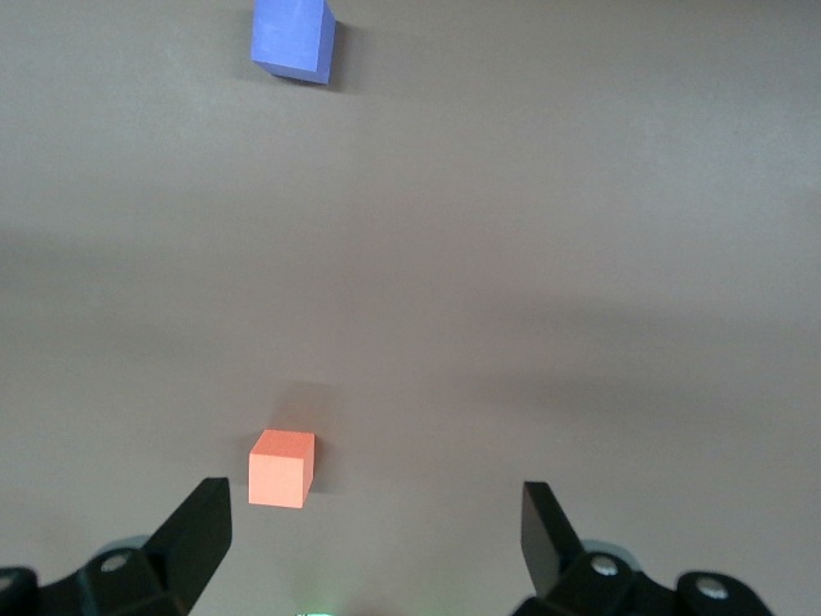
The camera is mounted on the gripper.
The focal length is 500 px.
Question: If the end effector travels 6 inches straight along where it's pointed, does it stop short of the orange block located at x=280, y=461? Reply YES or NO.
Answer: YES

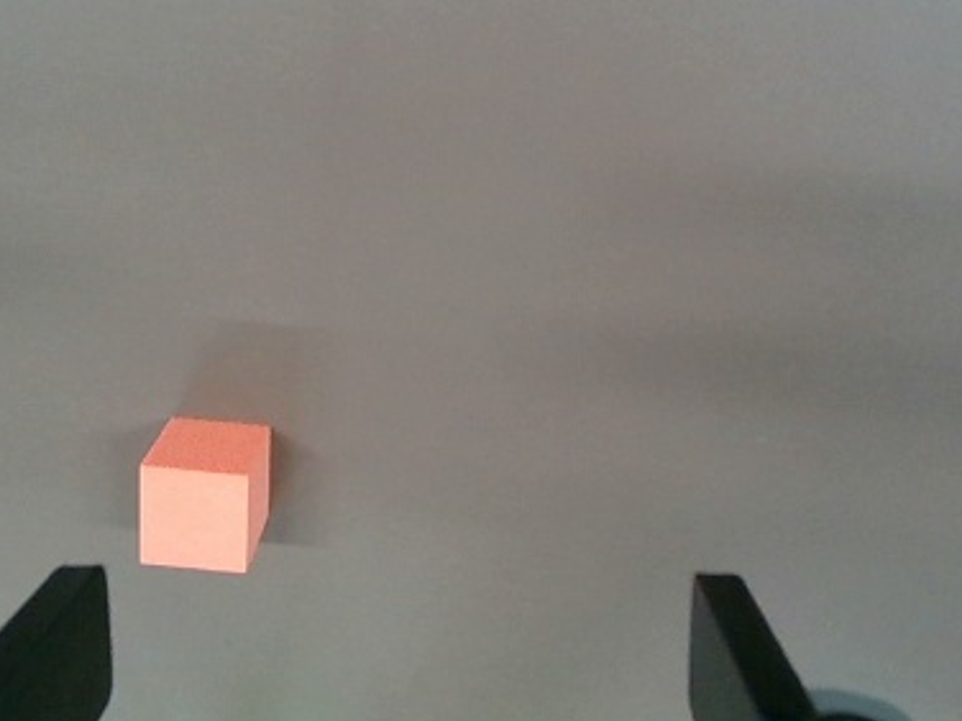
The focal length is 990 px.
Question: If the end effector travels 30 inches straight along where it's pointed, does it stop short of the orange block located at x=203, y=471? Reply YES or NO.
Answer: NO

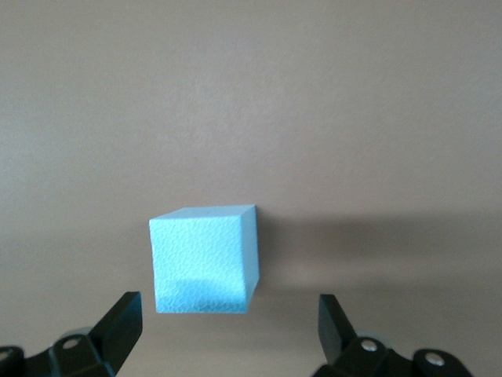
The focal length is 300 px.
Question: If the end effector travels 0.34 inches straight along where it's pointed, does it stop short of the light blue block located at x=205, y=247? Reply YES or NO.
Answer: YES

